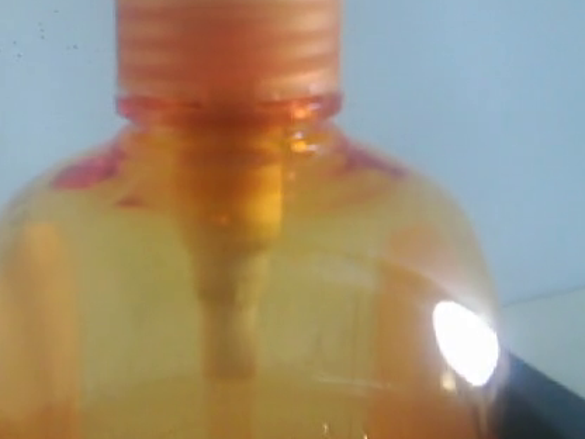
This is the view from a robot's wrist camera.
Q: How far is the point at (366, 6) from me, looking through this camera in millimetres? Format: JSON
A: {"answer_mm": 470}
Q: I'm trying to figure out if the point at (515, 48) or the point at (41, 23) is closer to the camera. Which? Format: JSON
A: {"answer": "point at (41, 23)"}
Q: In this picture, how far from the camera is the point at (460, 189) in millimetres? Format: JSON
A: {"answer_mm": 547}
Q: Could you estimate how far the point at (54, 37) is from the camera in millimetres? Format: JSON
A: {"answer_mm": 433}
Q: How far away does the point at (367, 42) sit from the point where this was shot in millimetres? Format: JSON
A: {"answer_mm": 481}
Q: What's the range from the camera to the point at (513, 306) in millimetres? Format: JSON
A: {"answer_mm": 609}
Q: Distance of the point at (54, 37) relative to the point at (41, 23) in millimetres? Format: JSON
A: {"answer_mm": 11}
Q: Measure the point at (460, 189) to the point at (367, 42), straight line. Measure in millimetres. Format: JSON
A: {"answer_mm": 141}
